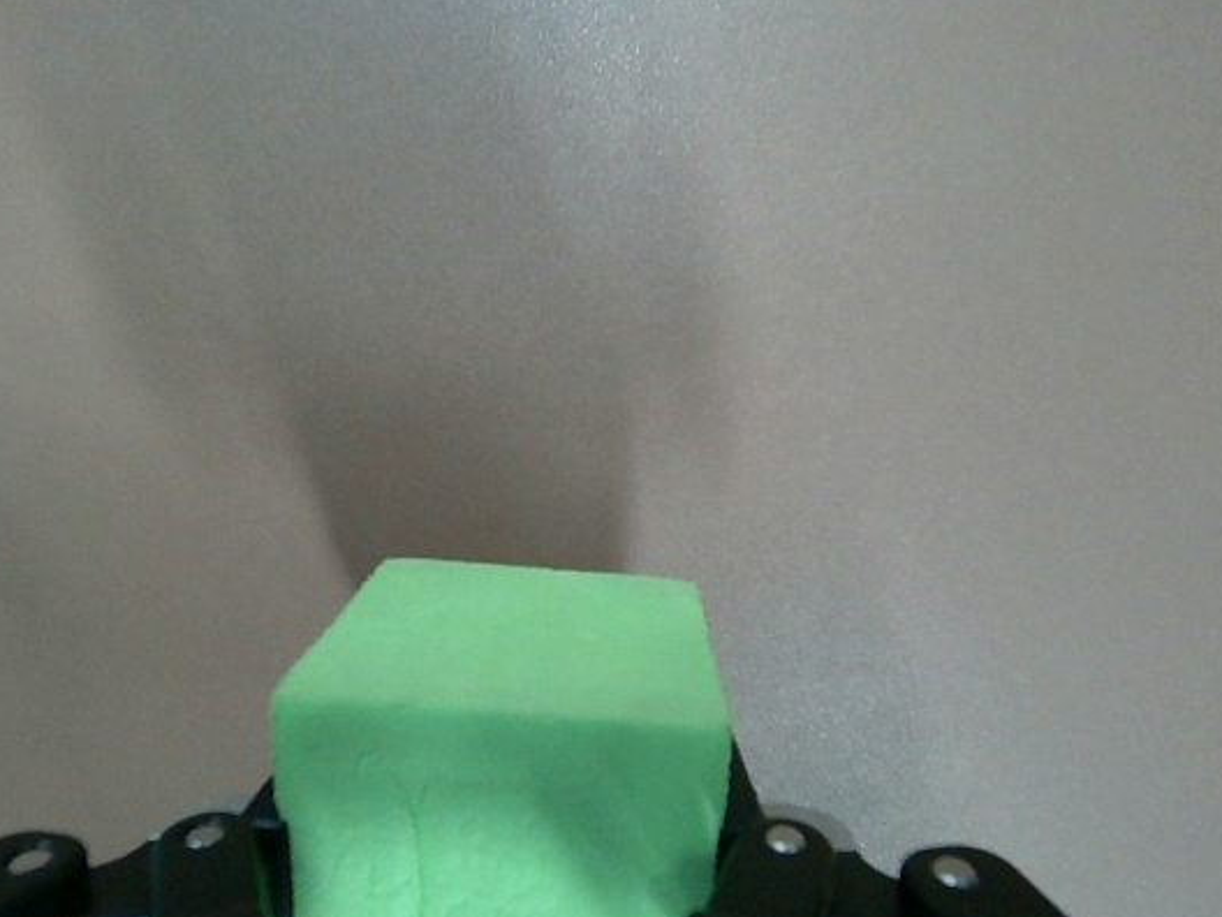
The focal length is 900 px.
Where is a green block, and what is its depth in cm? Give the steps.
Pixel: (503, 739)
Edges: (276, 774), (725, 774)
Apparent size = 725 − 276 = 449 px
Physical size ≈ 5.9 cm
Depth = focal length × physical size / apparent size = 900 × 5.9 / 449 = 11.8 cm
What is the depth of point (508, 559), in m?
0.218
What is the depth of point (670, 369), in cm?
20.8
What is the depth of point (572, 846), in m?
0.117
